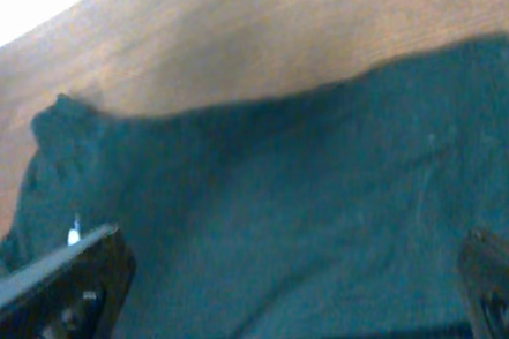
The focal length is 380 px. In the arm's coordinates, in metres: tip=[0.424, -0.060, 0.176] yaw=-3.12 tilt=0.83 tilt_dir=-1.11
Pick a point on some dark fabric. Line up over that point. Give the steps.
Dark fabric: at (297, 202)
Going straight down, the gripper lands at: (406, 255)
Gap right in the image ~ -0.080 m
Gap up in the image ~ 0.039 m
Image right, in the arm's axes = (cos(yaw), sin(yaw)) = (cos(-3.12), sin(-3.12)) = (-1.000, -0.022)
Image up, in the arm's axes = (-sin(yaw), cos(yaw)) = (0.022, -1.000)
Move = gap right * image right + gap up * image up = -0.080 * (-1.000, -0.022) + 0.039 * (0.022, -1.000) = (0.081, -0.037) m
New position = tip + move = (0.424, -0.060) + (0.081, -0.037) = (0.505, -0.097) m
Length of the move = sqrt(0.081**2 + (-0.037)**2) = 0.089 m
Lined up before the move (within 0.02 m)? 0.089 >= 0.02, so no
